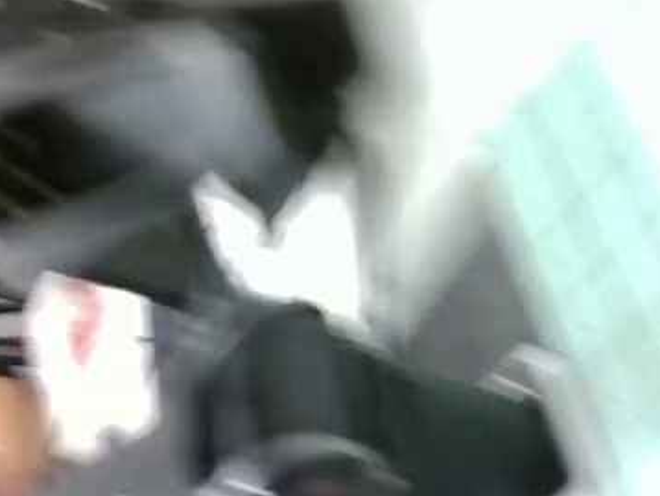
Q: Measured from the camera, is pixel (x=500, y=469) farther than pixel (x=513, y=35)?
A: no
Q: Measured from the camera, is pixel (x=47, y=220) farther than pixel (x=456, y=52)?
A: no
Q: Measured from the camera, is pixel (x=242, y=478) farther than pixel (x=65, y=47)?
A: yes
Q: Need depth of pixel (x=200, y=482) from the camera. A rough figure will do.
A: roughly 46cm
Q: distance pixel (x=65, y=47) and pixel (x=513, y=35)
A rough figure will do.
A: roughly 49cm
